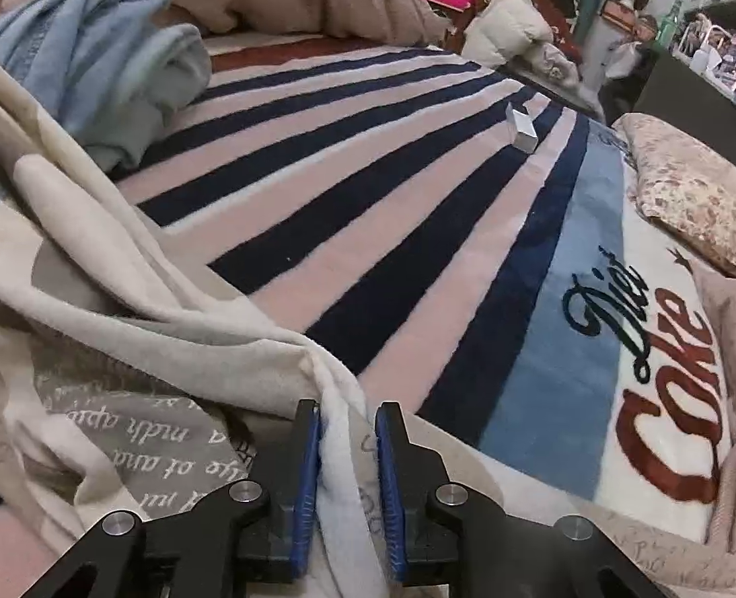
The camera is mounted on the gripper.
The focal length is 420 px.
At what distance from the camera does the small white box at (523, 127) appear in cm? 48.9 centimeters.
Is the striped blanket at (354, 228) farther from the camera than the pants at (99, 322), or is it the other way around? The striped blanket.
Depth-wise, which is further back, the surface at (235, 83) or the blue denim garment at (99, 46)? The surface at (235, 83).
In terms of distance to the camera, which is greater: the surface at (77, 501) or the surface at (62, 64)? The surface at (62, 64).
Give me the range from the camera to the surface at (482, 427). Use cm. 17.9 centimeters.
Need the camera-distance difference: the surface at (615, 117) minus the surface at (245, 5). Use cm. 98.6 centimeters.
How far from the blue denim garment at (99, 46) is the surface at (77, 501) in cm? 26.2 centimeters.
What's the length of the vector from the pants at (99, 322) to the striped blanket at (354, 228) in cm? 17.3 centimeters.
